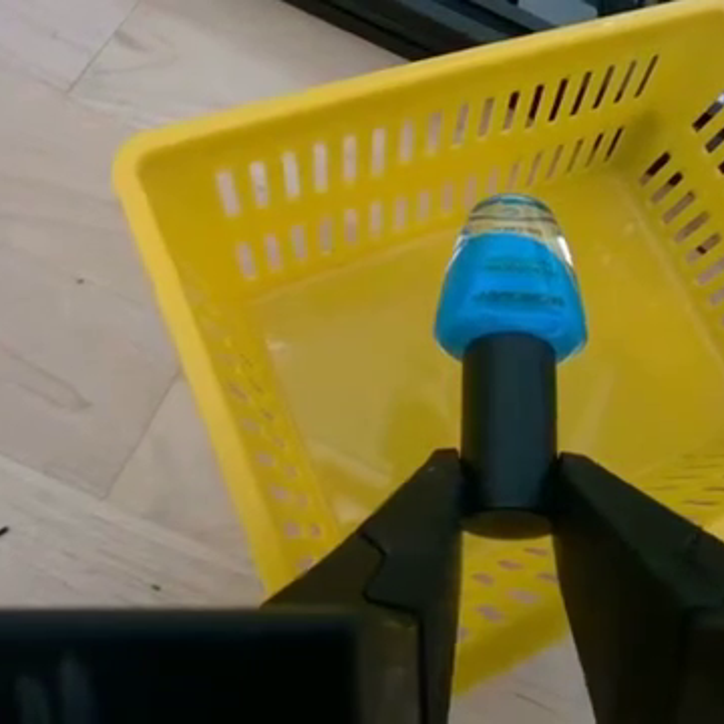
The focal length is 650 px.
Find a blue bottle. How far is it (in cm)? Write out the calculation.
Location: (509, 290)
Endpoints: (446, 275), (575, 278)
Apparent size = sqrt((575 - 446)**2 + (278 - 275)**2) = 129 px
Actual size ~ 2.3 cm
Depth = focal length * actual size / apparent size = 650 * 2.3 / 129 = 11.6 cm
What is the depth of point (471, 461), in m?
0.101
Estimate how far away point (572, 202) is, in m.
0.197
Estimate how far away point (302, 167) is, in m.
0.140
